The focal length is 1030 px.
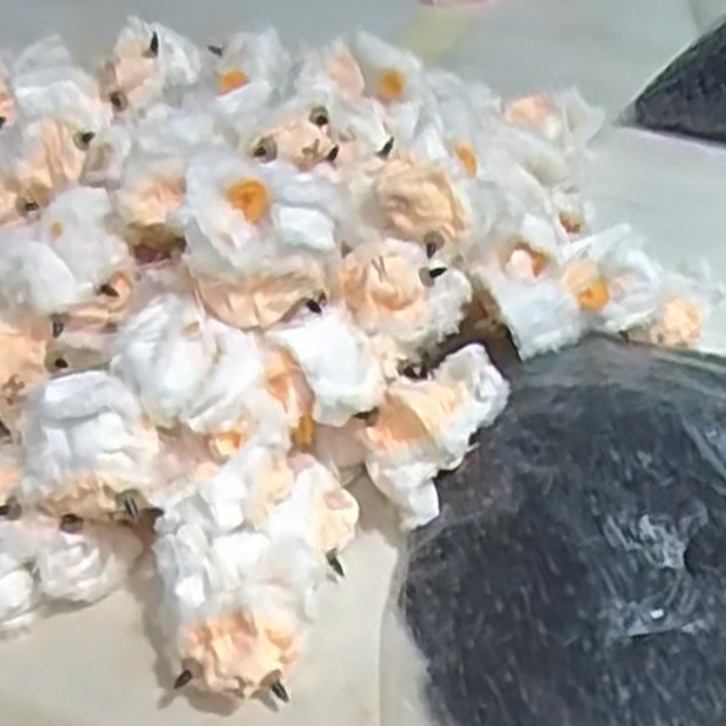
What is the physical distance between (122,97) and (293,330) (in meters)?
0.17

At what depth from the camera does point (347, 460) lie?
425mm

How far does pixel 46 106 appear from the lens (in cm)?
47.8

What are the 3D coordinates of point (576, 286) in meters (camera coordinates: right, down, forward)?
(0.091, -0.032, 0.443)

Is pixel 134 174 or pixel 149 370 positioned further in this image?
pixel 134 174

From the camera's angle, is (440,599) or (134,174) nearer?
(440,599)

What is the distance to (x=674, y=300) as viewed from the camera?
1.600 feet

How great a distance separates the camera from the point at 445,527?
0.39 meters

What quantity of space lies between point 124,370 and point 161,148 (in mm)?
114

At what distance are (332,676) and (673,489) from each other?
14.1 centimetres

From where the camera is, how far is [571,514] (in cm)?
37.7

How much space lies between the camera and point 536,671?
34.5cm

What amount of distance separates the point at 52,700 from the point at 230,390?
0.13 metres

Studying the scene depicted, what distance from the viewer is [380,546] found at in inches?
16.33

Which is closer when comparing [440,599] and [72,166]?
[440,599]

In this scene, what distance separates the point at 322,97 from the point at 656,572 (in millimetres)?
238

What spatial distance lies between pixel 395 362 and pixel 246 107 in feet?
0.48

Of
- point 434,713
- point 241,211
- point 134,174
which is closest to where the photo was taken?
point 434,713

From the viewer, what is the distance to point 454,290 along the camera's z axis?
1.417ft

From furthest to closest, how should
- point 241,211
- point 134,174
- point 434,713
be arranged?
point 134,174, point 241,211, point 434,713

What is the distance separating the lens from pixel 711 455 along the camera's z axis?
378 millimetres

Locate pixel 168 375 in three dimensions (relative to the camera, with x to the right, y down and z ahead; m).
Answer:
(-0.070, 0.005, 0.369)

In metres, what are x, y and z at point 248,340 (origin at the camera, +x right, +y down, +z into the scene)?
(-0.043, -0.008, 0.385)
